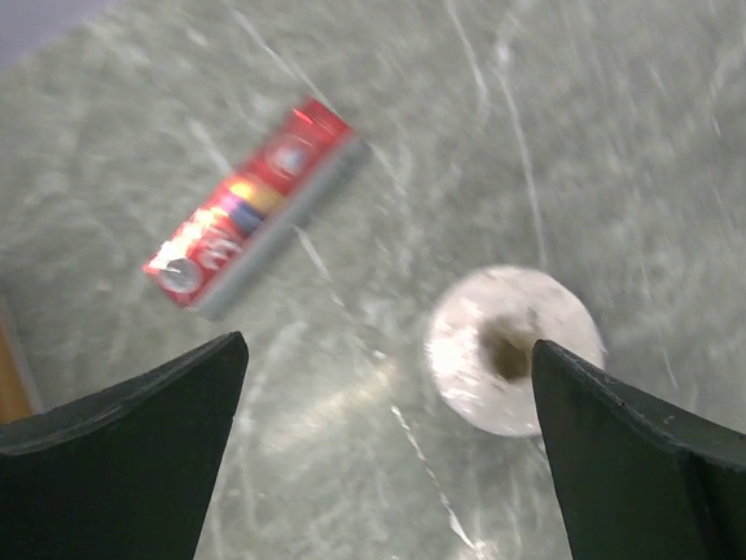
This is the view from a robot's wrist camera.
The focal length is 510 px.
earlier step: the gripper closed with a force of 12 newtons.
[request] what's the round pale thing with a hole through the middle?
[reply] looks like a roll of tape or paper
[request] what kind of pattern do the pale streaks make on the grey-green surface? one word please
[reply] veined
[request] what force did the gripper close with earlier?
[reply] 12 newtons
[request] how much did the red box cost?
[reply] can't tell from the photo
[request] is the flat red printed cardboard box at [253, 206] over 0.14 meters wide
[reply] No.
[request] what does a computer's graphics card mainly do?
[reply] renders images for the display
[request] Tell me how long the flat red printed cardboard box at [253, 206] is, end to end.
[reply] The longest visible dimension of the flat red printed cardboard box at [253, 206] is 0.196 meters.
